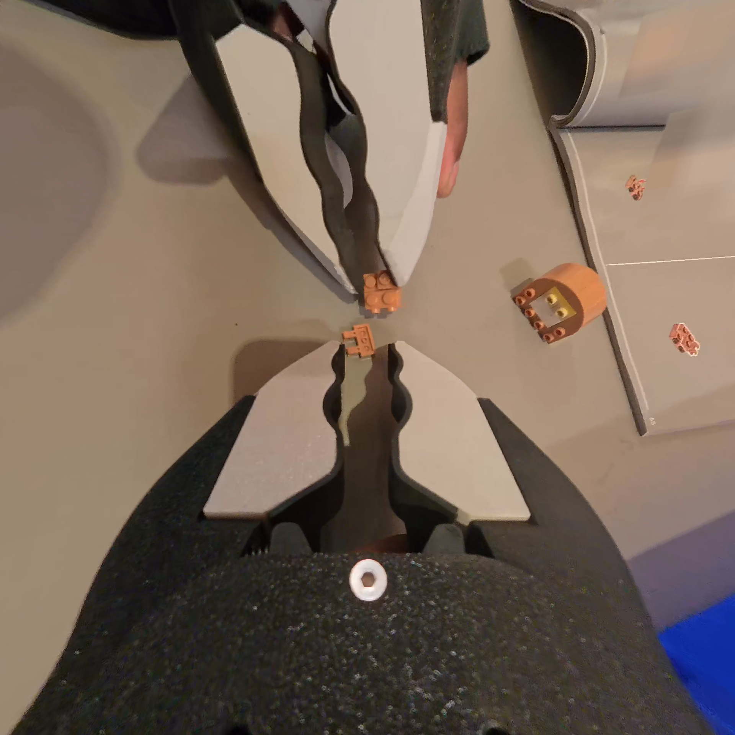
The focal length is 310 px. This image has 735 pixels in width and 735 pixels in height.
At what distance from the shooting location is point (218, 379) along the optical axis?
14.3cm

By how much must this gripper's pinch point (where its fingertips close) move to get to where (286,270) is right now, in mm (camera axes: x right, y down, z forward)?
(-41, -40, 14)

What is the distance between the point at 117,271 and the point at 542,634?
19.8 cm

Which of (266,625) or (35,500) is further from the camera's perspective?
(35,500)

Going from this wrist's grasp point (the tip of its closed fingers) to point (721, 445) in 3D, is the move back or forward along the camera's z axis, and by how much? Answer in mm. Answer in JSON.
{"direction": "forward", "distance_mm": 19}

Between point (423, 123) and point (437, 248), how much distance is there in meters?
0.081

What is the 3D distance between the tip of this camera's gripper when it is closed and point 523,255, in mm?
108

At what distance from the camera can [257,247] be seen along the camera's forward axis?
0.520 feet

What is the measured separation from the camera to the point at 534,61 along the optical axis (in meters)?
0.206

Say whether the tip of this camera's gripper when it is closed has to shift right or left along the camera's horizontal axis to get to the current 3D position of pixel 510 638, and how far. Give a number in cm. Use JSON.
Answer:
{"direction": "right", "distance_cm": 2.0}

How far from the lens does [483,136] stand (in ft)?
0.620

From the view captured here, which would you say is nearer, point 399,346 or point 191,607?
point 191,607

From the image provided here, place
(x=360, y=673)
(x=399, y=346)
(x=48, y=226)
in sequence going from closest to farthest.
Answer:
(x=360, y=673) → (x=399, y=346) → (x=48, y=226)

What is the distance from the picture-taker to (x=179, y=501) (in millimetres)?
65

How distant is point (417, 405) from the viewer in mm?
91

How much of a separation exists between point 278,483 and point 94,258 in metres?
0.157

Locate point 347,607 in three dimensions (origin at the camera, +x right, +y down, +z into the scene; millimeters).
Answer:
(-3, 36, 47)

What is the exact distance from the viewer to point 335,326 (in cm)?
15.4

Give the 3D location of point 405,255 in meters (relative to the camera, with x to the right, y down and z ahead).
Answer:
(0.015, -0.043, 0.119)

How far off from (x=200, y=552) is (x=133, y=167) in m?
0.195

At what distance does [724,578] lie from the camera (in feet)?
0.488

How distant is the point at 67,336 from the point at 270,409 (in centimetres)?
12.2

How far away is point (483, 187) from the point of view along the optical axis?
181 mm

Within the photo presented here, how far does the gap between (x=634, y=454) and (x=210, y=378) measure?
0.698 ft

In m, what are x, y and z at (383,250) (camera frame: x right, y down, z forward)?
(0.006, -0.044, 0.116)

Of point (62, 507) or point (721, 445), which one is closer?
point (62, 507)

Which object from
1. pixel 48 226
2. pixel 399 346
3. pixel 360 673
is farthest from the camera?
pixel 48 226
